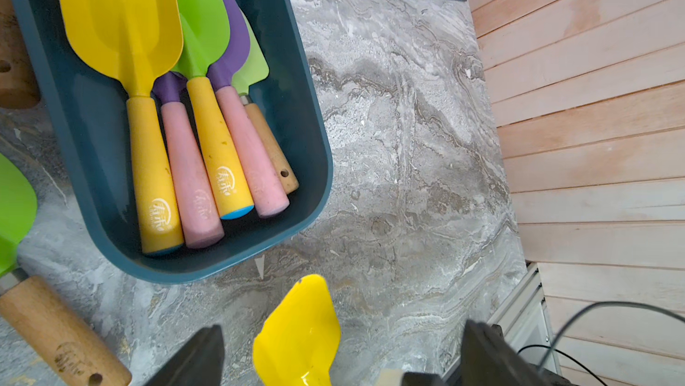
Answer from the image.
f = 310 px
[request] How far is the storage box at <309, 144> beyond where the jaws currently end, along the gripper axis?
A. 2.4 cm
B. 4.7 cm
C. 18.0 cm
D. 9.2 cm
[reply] C. 18.0 cm
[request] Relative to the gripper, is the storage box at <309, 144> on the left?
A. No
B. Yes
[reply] B. Yes
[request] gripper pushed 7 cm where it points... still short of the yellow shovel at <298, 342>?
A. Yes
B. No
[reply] A. Yes
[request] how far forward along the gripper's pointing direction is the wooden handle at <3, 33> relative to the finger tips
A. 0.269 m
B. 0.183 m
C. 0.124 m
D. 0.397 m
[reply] C. 0.124 m
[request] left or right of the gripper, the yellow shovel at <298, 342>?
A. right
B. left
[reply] B. left
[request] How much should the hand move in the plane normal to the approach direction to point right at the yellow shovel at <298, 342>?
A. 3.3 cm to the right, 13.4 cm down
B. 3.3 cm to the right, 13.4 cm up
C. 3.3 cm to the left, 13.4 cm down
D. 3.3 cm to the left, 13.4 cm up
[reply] C. 3.3 cm to the left, 13.4 cm down
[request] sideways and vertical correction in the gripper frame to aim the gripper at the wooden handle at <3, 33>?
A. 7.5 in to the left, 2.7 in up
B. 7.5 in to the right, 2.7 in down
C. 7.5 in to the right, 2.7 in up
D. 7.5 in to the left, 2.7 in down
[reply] A. 7.5 in to the left, 2.7 in up
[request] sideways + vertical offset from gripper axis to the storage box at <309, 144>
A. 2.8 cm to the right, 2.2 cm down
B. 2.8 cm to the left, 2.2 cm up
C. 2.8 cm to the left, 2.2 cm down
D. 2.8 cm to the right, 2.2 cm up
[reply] C. 2.8 cm to the left, 2.2 cm down
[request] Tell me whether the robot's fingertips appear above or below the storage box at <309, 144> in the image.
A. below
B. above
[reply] A. below
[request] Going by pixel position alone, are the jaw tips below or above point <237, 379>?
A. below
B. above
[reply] B. above
